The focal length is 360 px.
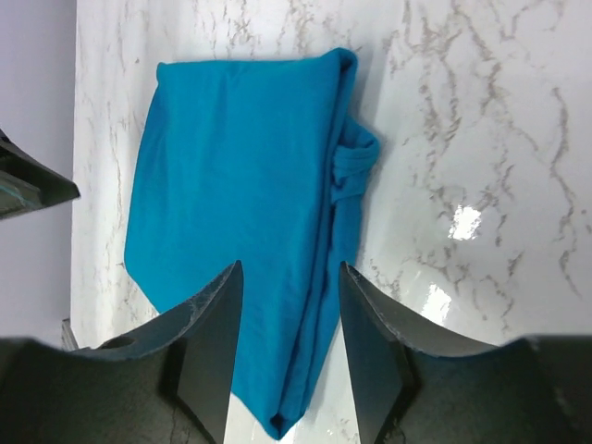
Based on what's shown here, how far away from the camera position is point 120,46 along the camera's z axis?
17.14 inches

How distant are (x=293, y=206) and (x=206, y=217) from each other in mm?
97

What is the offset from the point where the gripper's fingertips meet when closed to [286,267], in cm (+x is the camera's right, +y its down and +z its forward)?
(-0.3, 0.4, 5.4)

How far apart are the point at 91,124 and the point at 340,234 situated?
51.5cm

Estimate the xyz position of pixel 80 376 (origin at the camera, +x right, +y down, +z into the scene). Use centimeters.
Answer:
(-2.6, 1.8, 4.3)

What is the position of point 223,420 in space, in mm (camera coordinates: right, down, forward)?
(-22, 60, 110)

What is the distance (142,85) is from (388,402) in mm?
411

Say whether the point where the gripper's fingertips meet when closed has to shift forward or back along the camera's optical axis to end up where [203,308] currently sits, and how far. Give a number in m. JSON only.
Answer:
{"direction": "back", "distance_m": 0.052}

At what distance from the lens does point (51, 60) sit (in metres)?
0.615

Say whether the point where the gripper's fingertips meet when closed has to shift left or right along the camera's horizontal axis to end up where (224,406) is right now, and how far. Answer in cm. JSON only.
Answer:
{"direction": "left", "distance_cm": 2.0}

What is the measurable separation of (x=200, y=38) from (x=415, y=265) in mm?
254

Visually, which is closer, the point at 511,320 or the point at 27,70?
the point at 511,320

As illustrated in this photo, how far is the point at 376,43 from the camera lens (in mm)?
174

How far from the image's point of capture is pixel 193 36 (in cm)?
30.3

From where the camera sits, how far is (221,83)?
0.250 metres

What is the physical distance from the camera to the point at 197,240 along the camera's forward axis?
0.281 meters

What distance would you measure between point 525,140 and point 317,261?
10.6 centimetres

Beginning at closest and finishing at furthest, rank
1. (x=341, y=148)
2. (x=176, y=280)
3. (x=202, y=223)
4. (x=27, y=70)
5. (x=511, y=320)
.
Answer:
1. (x=511, y=320)
2. (x=341, y=148)
3. (x=202, y=223)
4. (x=176, y=280)
5. (x=27, y=70)

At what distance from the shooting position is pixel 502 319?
0.139 meters

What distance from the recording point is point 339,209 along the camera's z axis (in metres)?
0.181

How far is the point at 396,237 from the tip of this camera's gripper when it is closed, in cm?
5.7

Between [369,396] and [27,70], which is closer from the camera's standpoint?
[369,396]

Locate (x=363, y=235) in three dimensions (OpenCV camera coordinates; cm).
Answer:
(3.5, 0.6, 18.6)

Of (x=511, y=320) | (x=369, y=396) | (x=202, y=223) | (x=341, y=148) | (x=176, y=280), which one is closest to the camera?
(x=369, y=396)

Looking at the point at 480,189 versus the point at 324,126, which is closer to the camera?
the point at 480,189

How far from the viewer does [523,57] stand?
0.425 feet

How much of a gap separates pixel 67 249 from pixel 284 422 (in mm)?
698
